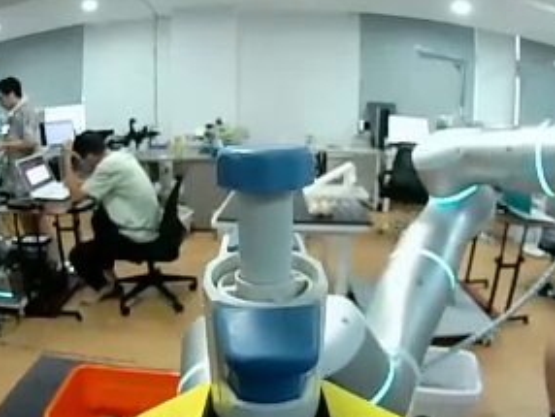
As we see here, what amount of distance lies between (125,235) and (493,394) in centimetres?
223.4

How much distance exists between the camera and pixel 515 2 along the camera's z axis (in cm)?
343.0

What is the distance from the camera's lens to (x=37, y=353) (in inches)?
75.16

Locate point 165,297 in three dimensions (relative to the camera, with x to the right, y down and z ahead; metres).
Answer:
(-0.751, 0.599, 2.663)

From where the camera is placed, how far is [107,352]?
202.0 centimetres

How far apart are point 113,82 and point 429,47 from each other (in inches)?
169.24

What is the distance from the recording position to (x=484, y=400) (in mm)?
1646

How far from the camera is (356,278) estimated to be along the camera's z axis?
9.372ft

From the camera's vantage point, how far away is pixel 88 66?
5.027m

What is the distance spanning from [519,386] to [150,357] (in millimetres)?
1953

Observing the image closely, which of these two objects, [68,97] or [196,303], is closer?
[196,303]

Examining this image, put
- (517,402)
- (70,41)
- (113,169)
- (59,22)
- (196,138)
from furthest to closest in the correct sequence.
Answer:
1. (70,41)
2. (59,22)
3. (196,138)
4. (113,169)
5. (517,402)

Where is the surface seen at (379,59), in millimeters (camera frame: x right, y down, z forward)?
(1351, -1983, 5095)

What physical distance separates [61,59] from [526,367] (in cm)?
619.4

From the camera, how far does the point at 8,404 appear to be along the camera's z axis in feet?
1.914

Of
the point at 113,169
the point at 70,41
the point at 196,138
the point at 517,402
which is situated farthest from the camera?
the point at 70,41

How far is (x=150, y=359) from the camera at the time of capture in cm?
198.1

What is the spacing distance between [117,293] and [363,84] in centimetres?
402.7

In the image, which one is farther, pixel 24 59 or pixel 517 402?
pixel 24 59

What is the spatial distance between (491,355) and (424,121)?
12.361 feet

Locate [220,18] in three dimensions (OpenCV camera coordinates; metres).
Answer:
(-0.697, -2.402, 4.764)

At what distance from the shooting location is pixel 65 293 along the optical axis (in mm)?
2559
